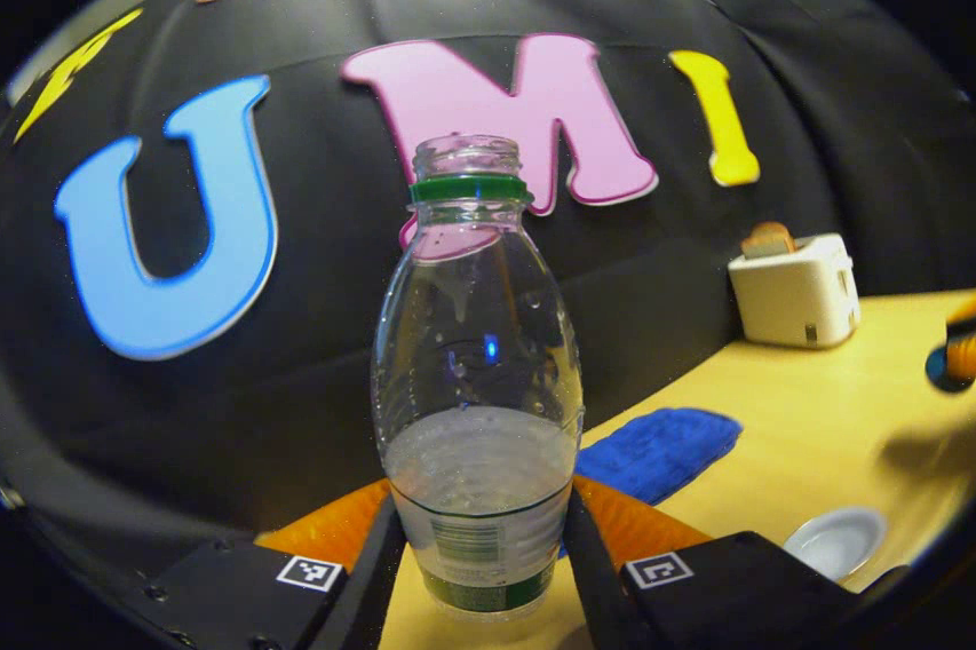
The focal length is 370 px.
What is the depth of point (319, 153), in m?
0.309
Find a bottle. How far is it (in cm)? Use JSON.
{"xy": [475, 357], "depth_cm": 8.3}
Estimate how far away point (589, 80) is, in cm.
37.4
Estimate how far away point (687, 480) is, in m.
0.287
